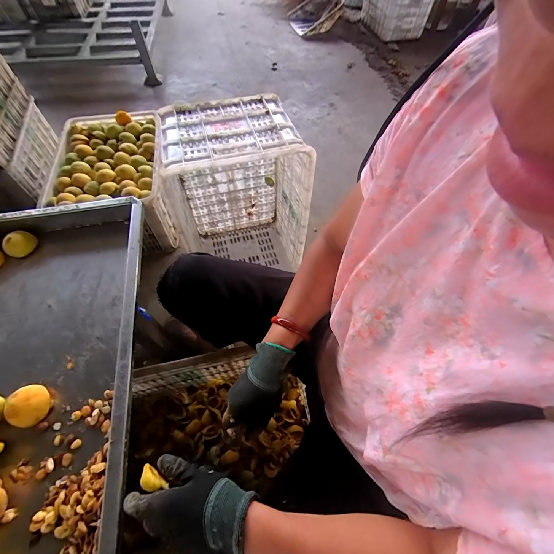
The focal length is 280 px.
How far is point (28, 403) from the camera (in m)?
0.426
